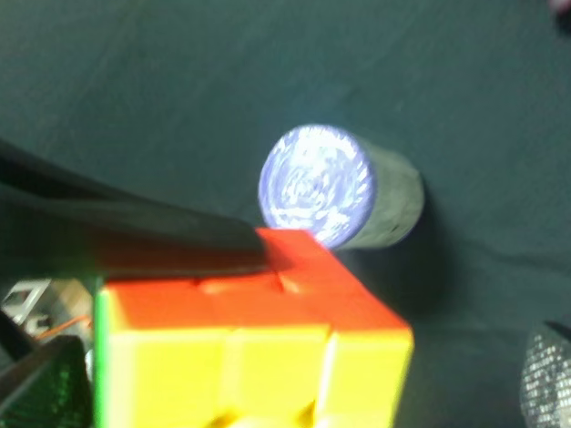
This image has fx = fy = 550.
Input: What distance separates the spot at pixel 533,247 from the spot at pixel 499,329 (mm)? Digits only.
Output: 55
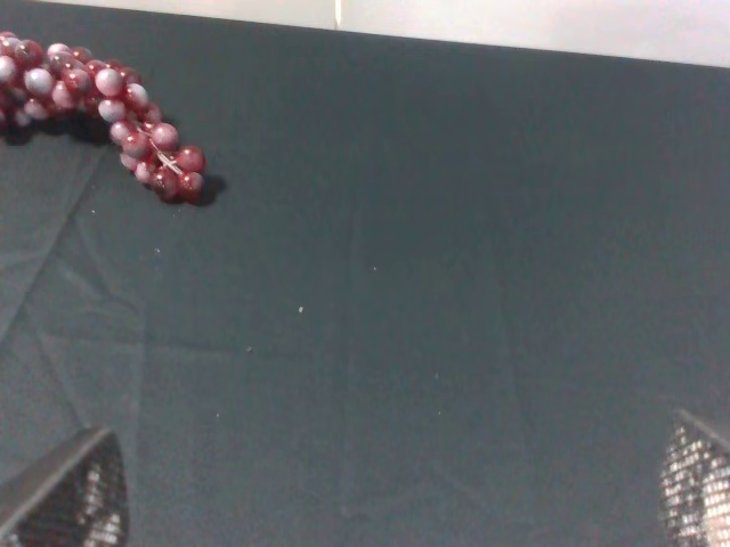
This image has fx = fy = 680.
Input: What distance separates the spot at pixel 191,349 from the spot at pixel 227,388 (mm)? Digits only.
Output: 37
